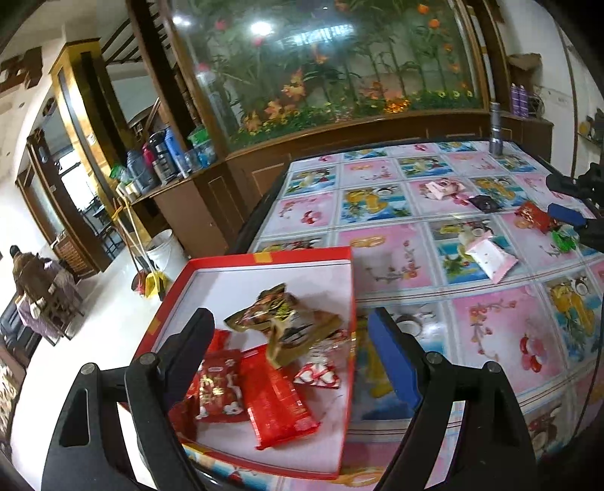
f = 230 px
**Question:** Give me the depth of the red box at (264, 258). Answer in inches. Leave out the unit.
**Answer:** 13.1

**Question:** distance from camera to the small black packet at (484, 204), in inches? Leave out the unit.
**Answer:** 10.8

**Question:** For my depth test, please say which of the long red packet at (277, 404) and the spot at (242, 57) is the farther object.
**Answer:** spot at (242, 57)

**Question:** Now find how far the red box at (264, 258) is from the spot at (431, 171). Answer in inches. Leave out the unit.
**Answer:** 16.5

